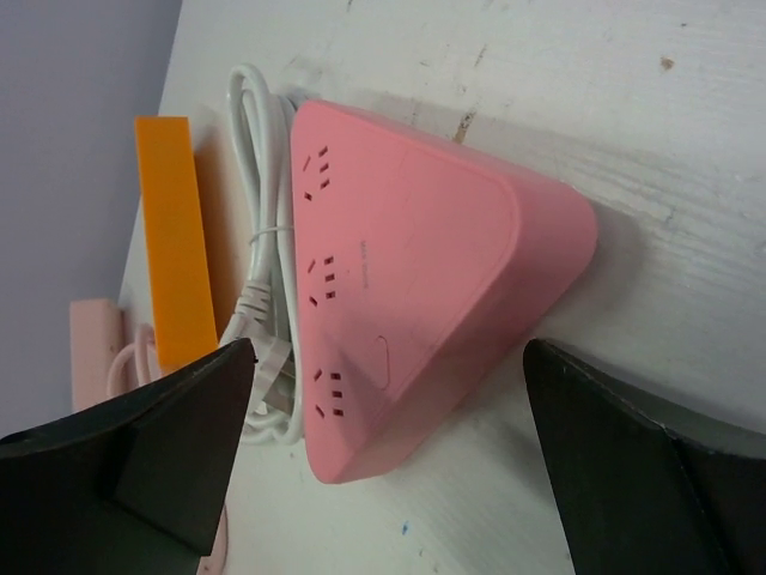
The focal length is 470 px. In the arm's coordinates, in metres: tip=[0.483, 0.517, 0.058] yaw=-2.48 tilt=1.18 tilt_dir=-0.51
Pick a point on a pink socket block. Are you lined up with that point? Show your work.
Pink socket block: pixel (437, 246)
Spot straight below the gripper: (388, 351)
Gap right in the image: about 0.032 m
Gap up in the image: about 0.025 m
Image right, in the arm's axes = (cos(yaw), sin(yaw)) = (cos(-2.48), sin(-2.48)) = (-0.789, -0.614)
Image up, in the arm's axes = (-sin(yaw), cos(yaw)) = (0.614, -0.789)
Move = gap right * image right + gap up * image up = 0.032 * (-0.789, -0.614) + 0.025 * (0.614, -0.789) = (-0.010, -0.039) m
New position = tip + move = (0.483, 0.517) + (-0.010, -0.039) = (0.473, 0.478) m
Distance to move = sqrt((-0.010)^2 + (-0.039)^2) = 0.040 m
Lined up (within 0.02 m)? 0.040 >= 0.02, so no
